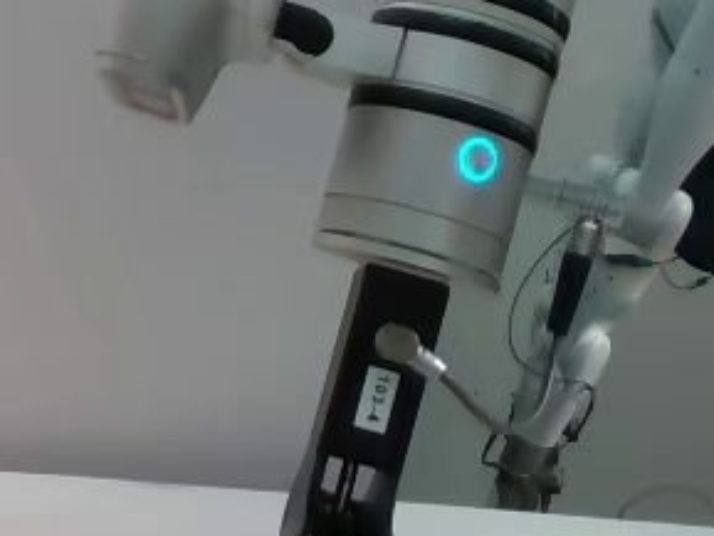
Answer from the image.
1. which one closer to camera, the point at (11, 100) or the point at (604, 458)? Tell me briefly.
The point at (11, 100) sits closer.
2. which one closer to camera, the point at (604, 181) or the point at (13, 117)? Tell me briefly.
The point at (13, 117) sits closer.
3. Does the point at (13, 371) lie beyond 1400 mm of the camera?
No
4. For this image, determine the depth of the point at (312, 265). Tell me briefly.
Roughly 788 mm.
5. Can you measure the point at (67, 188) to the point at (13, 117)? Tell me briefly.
Just about 47 mm.
